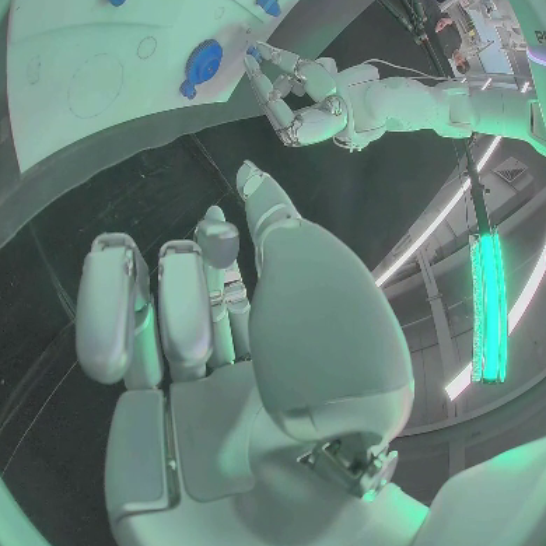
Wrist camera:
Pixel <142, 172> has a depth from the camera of 60.0 cm.
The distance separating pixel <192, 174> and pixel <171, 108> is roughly 59.5 cm.
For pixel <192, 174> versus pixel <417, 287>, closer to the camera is pixel <192, 174>.
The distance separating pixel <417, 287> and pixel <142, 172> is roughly 326.0 cm.
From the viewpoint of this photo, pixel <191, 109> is 28.1 cm away.
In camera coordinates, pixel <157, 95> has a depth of 18.7 cm.
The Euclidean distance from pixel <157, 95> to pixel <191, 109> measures 10.6 cm.
